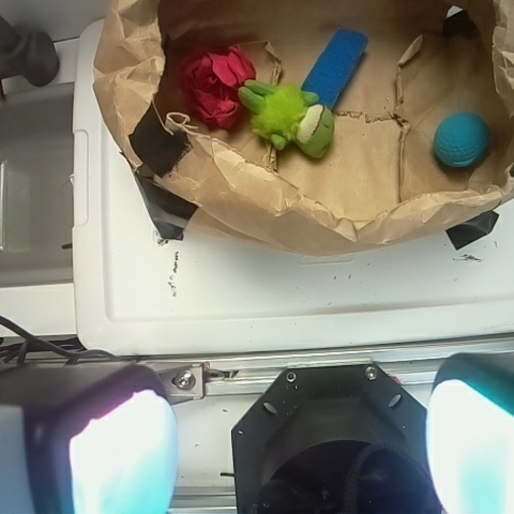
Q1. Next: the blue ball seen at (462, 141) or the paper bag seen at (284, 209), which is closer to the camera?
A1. The paper bag.

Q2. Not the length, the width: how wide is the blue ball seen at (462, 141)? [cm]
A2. Around 3.8 cm.

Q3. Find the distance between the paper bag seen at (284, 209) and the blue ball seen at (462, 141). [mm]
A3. Around 170 mm.

